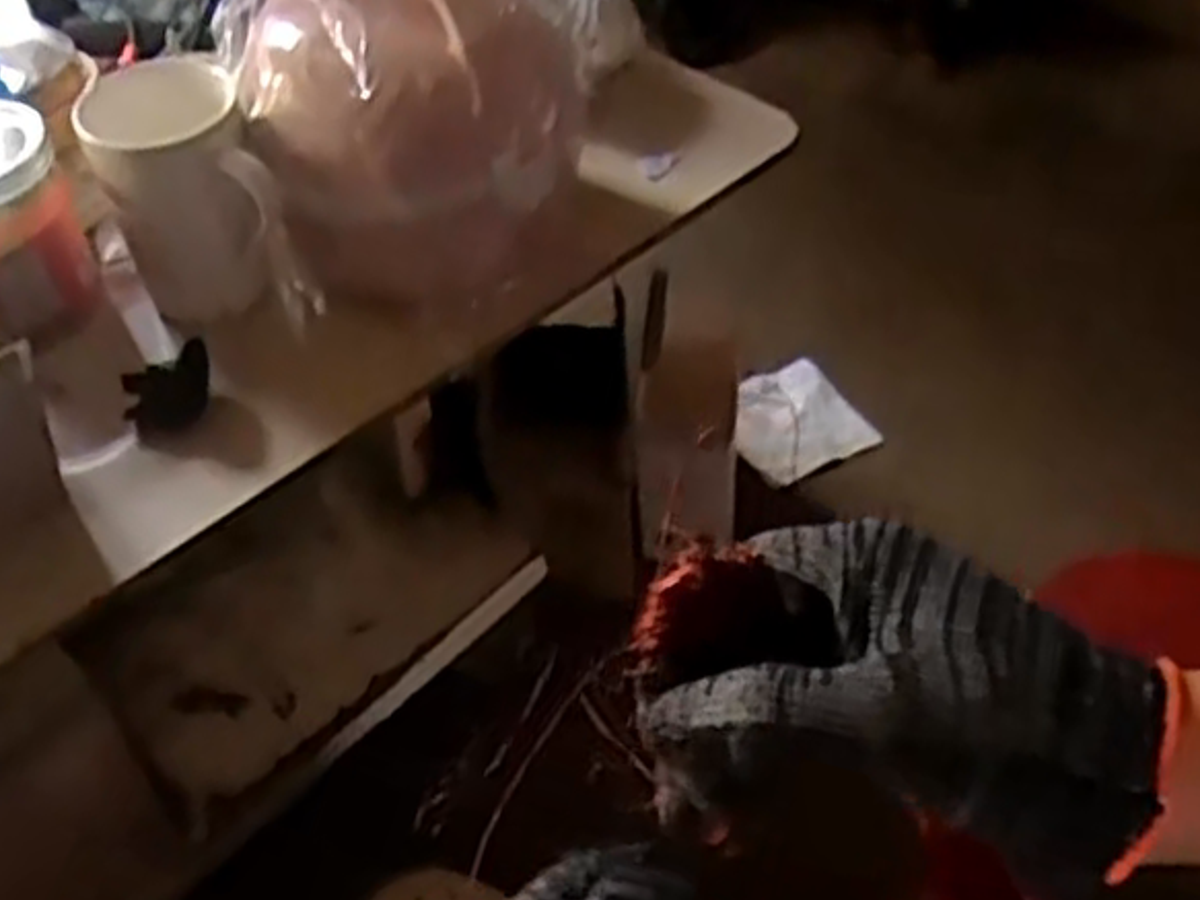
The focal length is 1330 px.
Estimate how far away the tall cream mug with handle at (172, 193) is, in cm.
70.5
